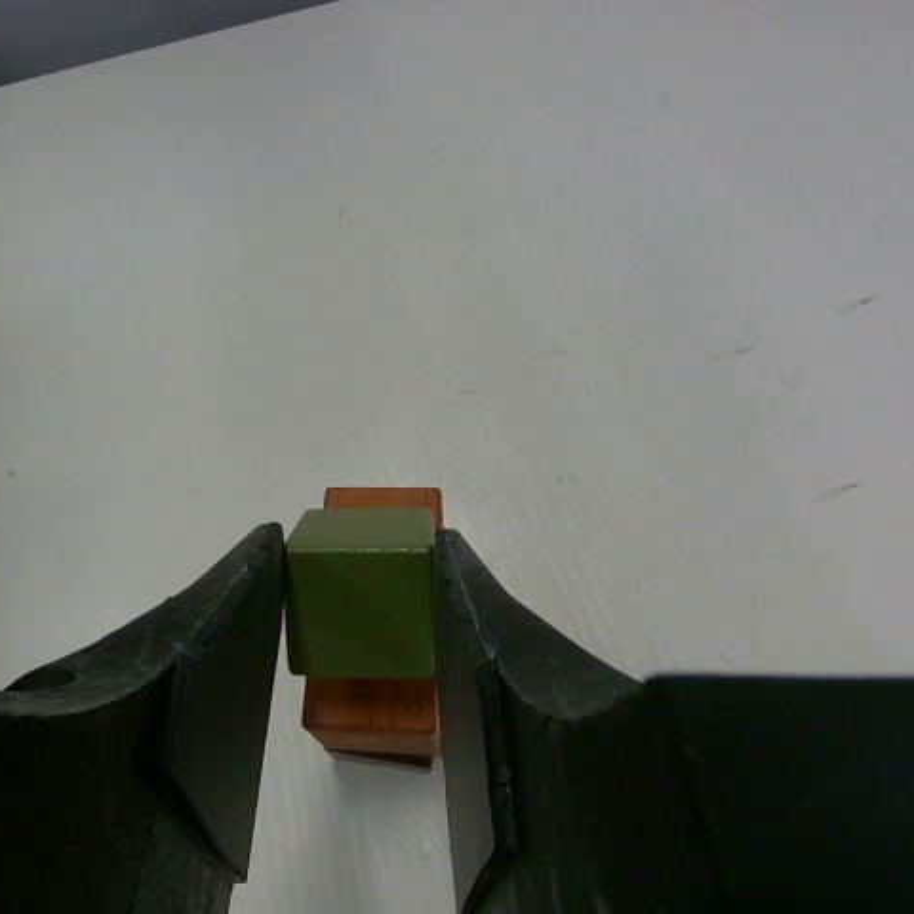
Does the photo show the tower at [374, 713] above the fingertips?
No.

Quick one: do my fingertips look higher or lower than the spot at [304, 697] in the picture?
The fingertips are higher in the picture.

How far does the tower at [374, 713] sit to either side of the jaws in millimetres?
The off-center distance of the tower at [374, 713] from the gripper centerline is 3 mm right.

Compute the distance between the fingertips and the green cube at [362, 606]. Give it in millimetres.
The straight-line distance between the gripper tips and the green cube at [362, 606] is 12 mm.

